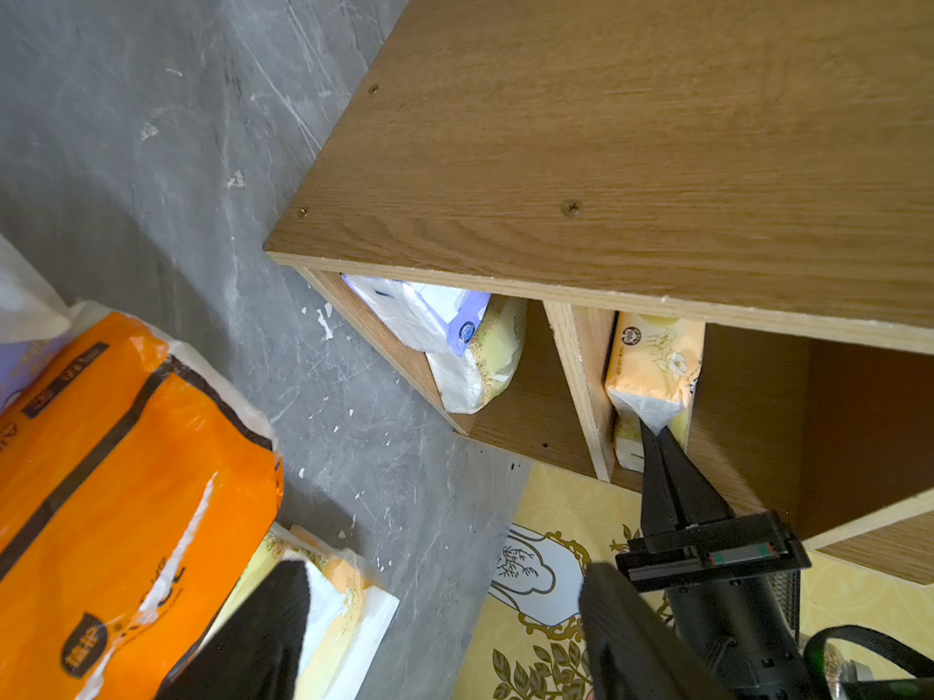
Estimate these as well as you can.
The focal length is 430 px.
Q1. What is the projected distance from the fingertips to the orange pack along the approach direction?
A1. 6 mm

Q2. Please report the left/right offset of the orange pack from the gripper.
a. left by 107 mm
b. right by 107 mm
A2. a

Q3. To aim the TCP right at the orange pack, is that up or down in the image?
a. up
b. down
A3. b

